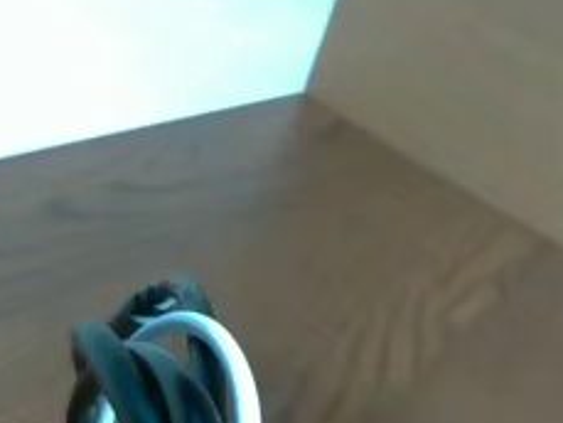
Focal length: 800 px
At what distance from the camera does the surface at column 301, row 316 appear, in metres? It's about 0.596 metres away.
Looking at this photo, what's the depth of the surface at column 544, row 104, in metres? It's 0.852 metres away.
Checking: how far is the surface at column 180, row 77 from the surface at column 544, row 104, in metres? Straight line: 0.371 metres.
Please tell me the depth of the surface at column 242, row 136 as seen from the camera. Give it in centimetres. 84.4 centimetres or so.
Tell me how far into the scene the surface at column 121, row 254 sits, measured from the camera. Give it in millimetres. Maybe 581 millimetres.
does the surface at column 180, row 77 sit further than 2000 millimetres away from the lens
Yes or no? no
